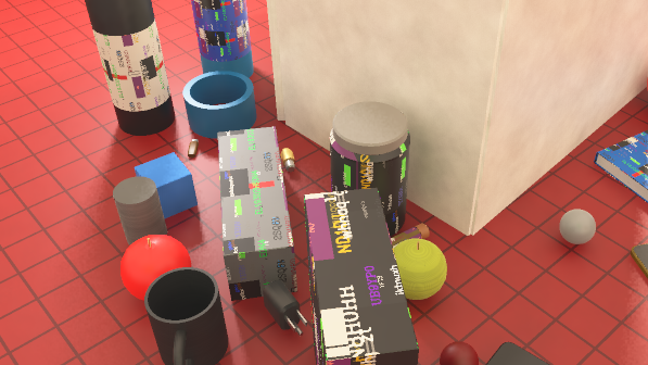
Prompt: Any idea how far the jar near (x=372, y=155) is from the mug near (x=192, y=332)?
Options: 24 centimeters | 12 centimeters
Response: 24 centimeters

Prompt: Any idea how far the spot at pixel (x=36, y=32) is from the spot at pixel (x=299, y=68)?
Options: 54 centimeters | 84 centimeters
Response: 54 centimeters

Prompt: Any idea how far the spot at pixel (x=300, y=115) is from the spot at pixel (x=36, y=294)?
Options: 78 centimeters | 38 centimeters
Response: 38 centimeters

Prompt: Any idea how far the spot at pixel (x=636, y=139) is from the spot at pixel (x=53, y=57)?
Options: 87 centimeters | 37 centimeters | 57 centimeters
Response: 87 centimeters

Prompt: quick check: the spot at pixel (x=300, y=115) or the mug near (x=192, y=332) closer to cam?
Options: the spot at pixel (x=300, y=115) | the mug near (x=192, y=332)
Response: the mug near (x=192, y=332)

